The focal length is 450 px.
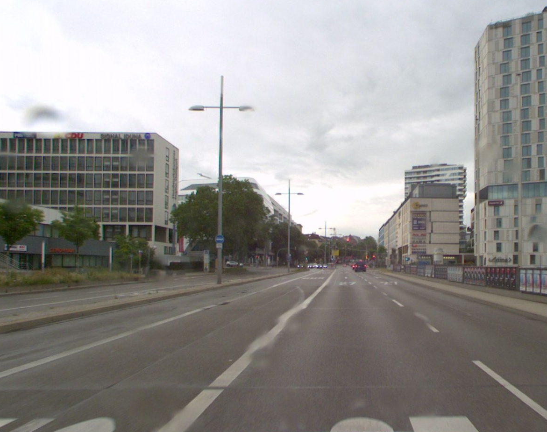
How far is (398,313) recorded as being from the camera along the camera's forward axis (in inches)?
515

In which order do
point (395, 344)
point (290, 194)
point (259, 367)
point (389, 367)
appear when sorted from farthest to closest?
point (290, 194) > point (395, 344) > point (259, 367) > point (389, 367)

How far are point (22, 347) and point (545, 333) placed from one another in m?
10.5

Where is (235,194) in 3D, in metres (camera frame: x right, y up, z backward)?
(-5.61, 3.37, -78.88)

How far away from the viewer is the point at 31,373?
7028 millimetres

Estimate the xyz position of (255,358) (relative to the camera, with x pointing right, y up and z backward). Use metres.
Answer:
(-0.23, -2.31, -7.39)

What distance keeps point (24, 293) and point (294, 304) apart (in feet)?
64.8

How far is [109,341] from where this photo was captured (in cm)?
983

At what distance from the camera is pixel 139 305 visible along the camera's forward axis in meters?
18.4

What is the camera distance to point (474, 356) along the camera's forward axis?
22.3 feet

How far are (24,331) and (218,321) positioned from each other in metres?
4.61

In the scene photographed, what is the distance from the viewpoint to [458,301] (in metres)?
17.0

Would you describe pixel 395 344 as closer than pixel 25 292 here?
Yes

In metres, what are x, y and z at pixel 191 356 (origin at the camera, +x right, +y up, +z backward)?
(-1.32, -2.36, -7.83)

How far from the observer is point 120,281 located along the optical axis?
42.5 m

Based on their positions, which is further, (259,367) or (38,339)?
(38,339)

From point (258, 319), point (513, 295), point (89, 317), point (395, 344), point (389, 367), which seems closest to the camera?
point (389, 367)

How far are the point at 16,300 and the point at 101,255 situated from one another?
53616mm

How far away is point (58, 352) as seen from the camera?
29.2 feet

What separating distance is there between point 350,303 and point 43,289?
2353 centimetres

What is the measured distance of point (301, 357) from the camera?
7274 millimetres

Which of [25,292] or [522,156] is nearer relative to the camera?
[522,156]

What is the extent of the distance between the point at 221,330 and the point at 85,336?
114 inches
